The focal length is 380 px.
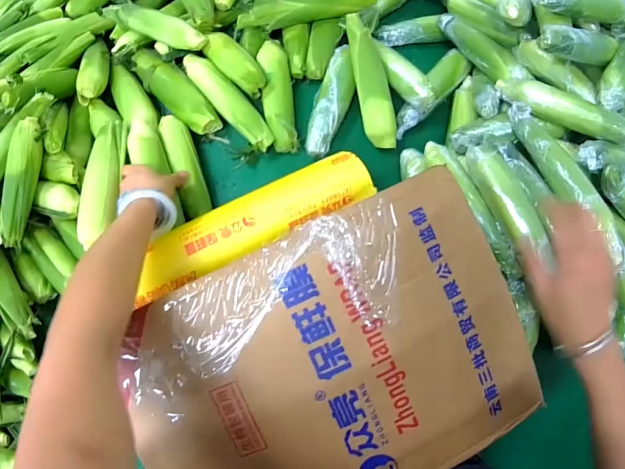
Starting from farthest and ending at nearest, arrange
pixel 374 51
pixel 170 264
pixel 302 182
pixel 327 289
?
pixel 374 51, pixel 302 182, pixel 170 264, pixel 327 289

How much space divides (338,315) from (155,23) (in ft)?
1.825

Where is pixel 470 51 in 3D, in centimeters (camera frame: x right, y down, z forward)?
(28.3, -31.1, 54.8)

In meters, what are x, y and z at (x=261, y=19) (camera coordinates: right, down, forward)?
(-0.071, -0.365, 0.556)

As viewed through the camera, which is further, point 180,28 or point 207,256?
point 180,28

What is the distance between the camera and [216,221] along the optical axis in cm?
45.8

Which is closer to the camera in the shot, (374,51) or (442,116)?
(374,51)

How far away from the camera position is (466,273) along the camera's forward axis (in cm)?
36.4

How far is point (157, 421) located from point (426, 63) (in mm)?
730

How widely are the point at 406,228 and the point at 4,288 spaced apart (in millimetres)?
579

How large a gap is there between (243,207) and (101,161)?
22.9 cm

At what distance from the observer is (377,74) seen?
555 mm

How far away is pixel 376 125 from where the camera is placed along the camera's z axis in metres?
0.571

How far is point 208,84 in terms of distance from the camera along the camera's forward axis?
22.52 inches

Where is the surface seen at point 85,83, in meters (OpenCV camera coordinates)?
(-0.370, -0.265, 0.512)

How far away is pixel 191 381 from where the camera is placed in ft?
1.074

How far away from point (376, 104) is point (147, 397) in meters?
0.513

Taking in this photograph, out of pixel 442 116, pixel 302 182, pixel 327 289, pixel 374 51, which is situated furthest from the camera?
pixel 442 116

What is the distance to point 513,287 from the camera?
17.07 inches

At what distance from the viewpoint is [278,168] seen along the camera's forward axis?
1.962ft

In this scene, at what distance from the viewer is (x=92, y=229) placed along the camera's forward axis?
45.5cm

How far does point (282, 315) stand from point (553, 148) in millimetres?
409
